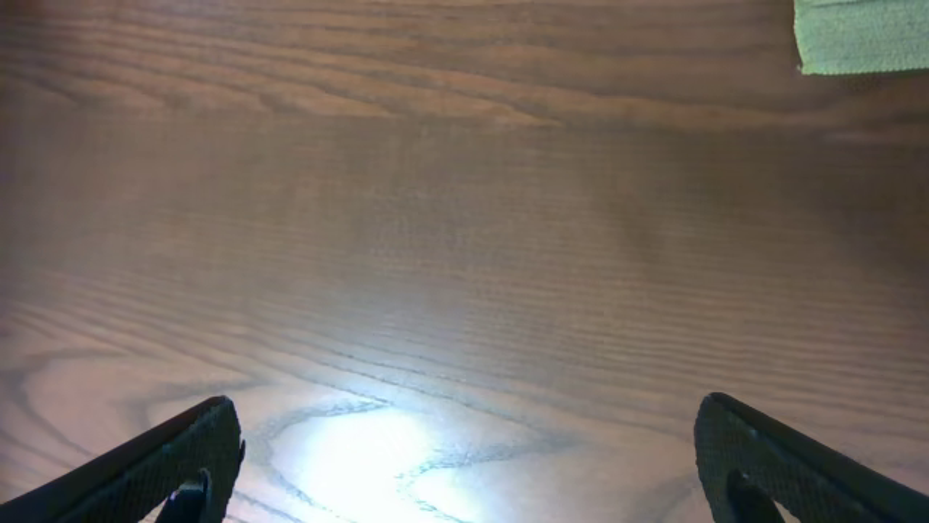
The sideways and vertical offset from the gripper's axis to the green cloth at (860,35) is 209 millimeters right and 76 millimeters up.
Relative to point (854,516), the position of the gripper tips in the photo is higher.
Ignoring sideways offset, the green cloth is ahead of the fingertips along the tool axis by 203 millimeters.
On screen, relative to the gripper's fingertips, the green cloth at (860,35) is higher.
